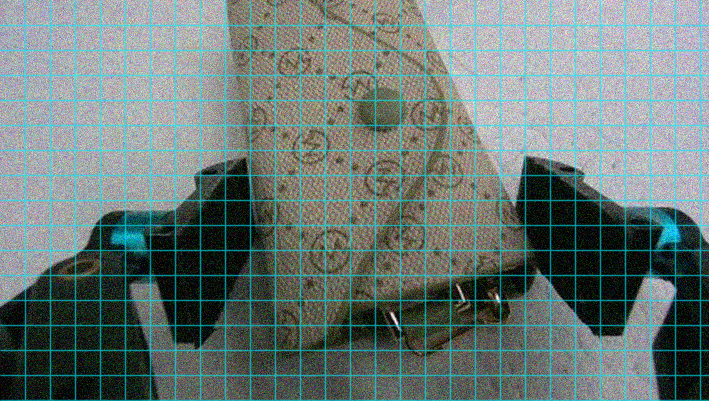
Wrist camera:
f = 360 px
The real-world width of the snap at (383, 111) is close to 1 centimeter.
